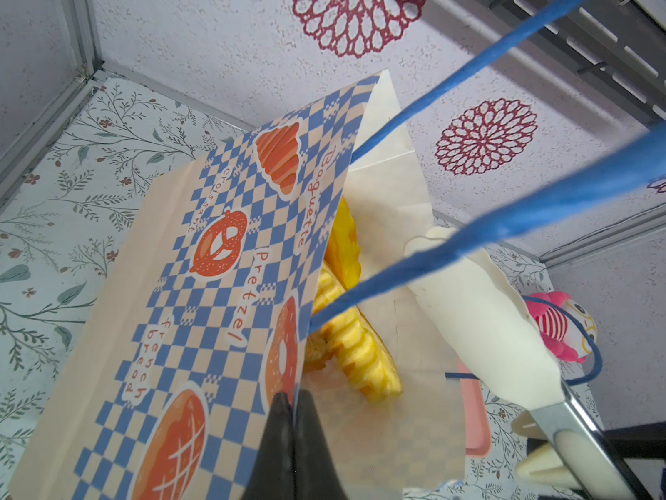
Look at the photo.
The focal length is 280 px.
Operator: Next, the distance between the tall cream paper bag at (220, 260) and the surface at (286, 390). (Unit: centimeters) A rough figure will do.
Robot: Roughly 10 centimeters
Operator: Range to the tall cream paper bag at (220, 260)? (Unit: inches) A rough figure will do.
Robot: Roughly 6 inches
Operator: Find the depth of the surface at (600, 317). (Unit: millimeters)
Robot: Roughly 793 millimeters
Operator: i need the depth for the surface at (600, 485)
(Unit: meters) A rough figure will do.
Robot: Roughly 0.16 meters
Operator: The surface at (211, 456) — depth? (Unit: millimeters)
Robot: Roughly 106 millimeters
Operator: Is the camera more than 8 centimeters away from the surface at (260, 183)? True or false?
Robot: True
